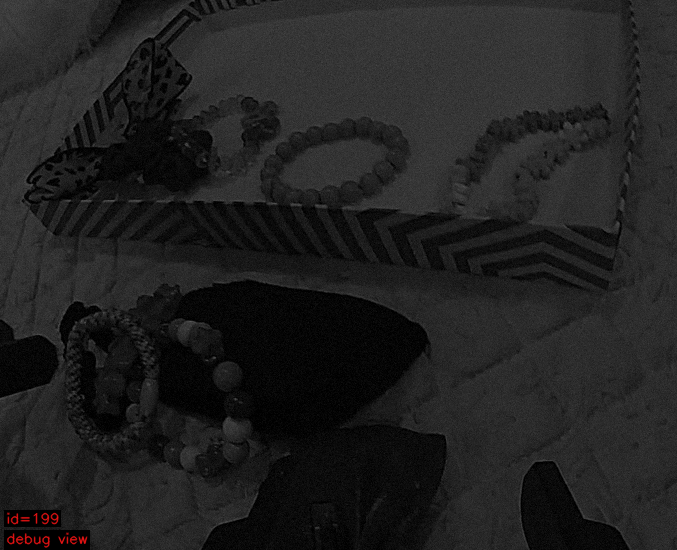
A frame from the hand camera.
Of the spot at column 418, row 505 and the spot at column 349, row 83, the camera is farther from the spot at column 349, row 83.
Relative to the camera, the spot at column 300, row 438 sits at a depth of 6.4 inches.
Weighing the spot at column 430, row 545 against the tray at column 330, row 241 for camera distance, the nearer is the spot at column 430, row 545.
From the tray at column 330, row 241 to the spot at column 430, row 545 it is 4.8 inches.
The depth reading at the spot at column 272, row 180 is 10.4 inches.
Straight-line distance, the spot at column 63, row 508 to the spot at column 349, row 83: 10.5 inches.
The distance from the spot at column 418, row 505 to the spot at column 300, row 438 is 1.6 inches.
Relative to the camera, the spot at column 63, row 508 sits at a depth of 7.9 inches.
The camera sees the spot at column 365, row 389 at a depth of 6.5 inches.
